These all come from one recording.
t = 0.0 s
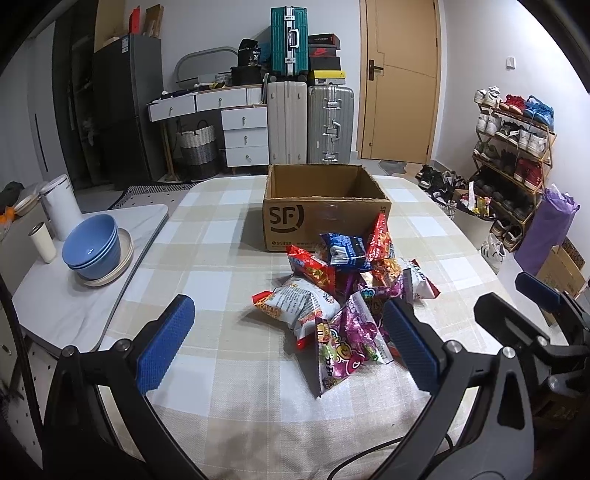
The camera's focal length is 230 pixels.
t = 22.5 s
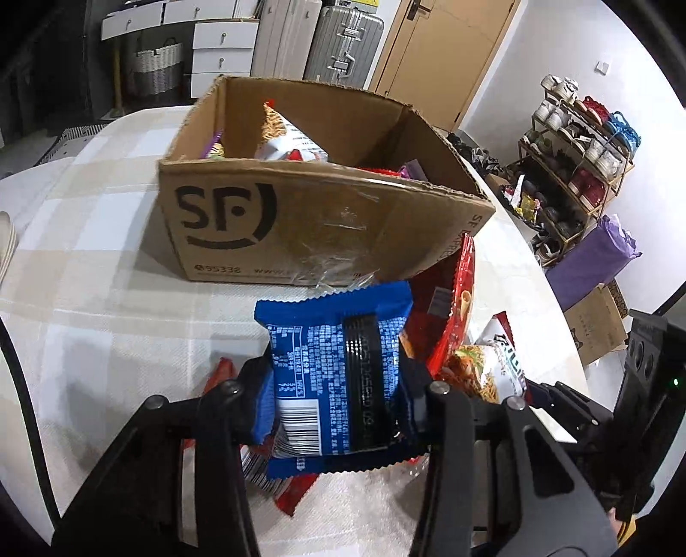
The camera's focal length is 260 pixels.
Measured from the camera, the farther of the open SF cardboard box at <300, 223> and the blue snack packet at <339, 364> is the open SF cardboard box.
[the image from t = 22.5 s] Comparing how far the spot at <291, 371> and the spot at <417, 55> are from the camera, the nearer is the spot at <291, 371>.
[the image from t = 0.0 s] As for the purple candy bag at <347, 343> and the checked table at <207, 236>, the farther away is the checked table.
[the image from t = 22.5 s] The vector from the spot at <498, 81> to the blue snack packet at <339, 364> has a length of 121.6 inches.
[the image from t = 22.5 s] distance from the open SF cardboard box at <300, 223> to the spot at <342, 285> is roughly 2.9 inches
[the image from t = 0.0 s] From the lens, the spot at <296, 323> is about 10.3 inches away.
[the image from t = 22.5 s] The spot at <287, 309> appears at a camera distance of 4.1 inches.
